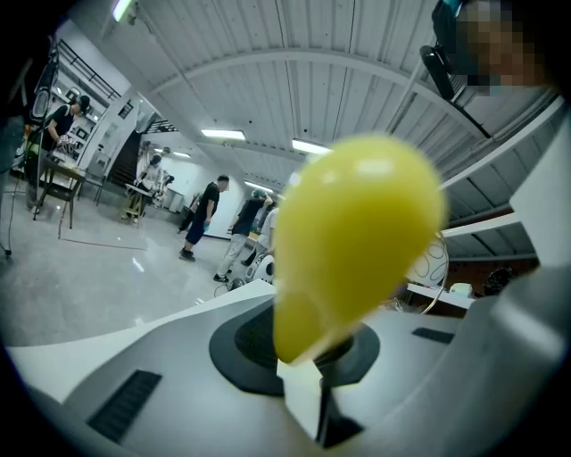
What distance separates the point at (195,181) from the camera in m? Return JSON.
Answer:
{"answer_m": 4.33}
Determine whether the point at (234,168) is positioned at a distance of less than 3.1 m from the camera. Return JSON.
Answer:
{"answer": false}
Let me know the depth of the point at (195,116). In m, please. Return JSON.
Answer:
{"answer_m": 2.42}
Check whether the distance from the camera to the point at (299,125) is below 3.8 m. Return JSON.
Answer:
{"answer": true}
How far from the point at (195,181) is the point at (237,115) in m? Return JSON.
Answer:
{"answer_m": 3.25}
